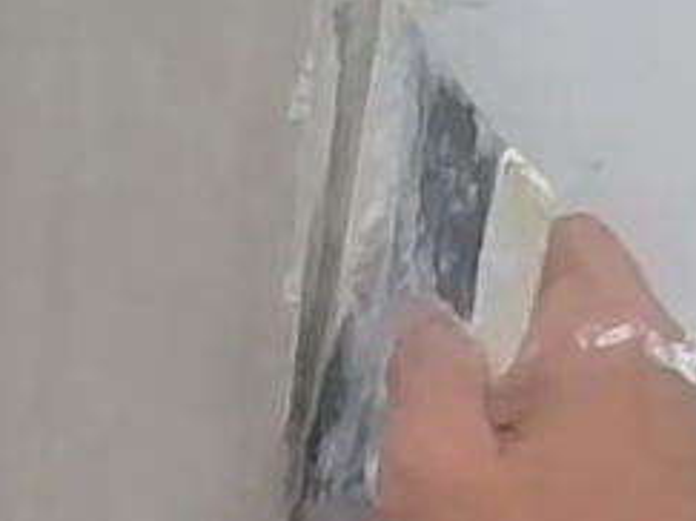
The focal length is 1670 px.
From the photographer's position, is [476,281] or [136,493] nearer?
[476,281]

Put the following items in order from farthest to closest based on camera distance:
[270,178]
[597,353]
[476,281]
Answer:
[270,178], [476,281], [597,353]

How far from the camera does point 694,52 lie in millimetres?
449

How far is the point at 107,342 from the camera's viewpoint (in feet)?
1.47

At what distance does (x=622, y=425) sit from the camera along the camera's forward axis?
357 mm

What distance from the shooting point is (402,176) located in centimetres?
43.5

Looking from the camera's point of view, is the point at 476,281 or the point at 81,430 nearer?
the point at 476,281

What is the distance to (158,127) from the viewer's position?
0.44 meters

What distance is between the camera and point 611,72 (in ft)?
1.48

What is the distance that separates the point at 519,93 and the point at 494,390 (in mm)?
107

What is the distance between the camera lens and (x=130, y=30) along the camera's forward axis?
16.93 inches

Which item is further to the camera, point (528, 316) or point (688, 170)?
point (688, 170)

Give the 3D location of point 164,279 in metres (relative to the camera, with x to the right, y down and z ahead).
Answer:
(-0.048, 0.005, 0.445)

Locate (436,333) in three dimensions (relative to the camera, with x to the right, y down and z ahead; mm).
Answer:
(21, 17, 397)

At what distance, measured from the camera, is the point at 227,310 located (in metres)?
0.45

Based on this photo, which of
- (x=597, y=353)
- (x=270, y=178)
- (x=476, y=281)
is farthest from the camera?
(x=270, y=178)

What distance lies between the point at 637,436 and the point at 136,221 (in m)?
0.15

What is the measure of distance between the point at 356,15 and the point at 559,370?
132 millimetres

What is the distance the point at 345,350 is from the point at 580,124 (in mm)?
89

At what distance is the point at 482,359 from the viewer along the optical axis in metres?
0.39

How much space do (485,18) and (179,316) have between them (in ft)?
0.38

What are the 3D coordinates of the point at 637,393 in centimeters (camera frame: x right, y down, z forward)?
(6.3, 2.9, 36.2)

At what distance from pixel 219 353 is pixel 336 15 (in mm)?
96
